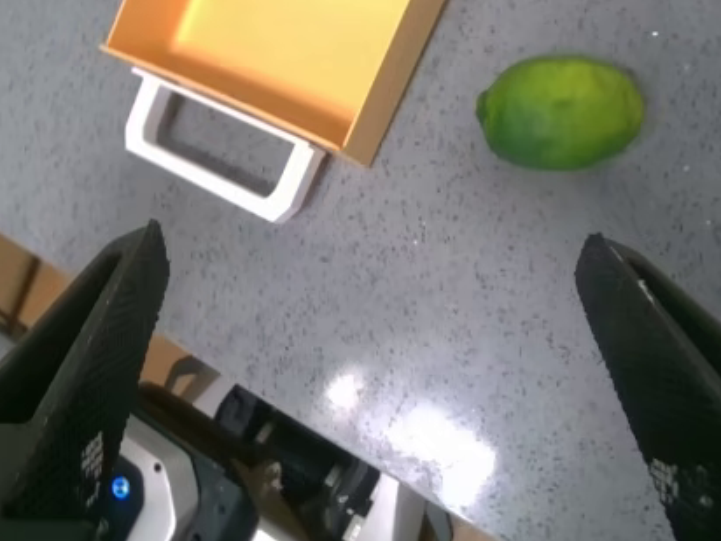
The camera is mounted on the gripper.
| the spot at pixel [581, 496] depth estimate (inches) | 13.4 |
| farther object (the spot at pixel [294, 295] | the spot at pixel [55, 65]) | spot at pixel [55, 65] |
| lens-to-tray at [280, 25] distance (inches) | 16.2 |
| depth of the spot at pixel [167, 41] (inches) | 16.9 |
